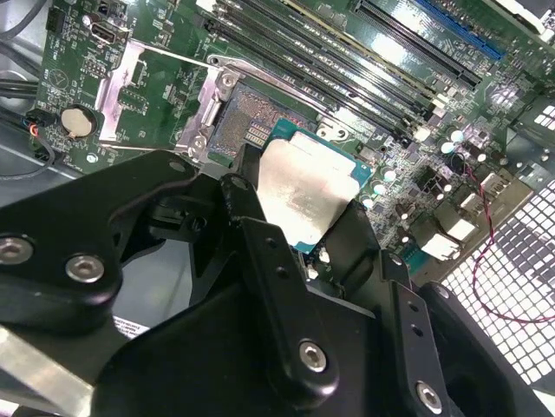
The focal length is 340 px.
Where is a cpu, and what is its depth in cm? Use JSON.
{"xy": [303, 186], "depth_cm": 14.3}
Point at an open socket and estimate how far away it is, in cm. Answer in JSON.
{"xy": [250, 124], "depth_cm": 23.0}
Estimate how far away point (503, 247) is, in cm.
21.8
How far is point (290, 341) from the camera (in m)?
0.062
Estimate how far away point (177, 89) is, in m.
0.222
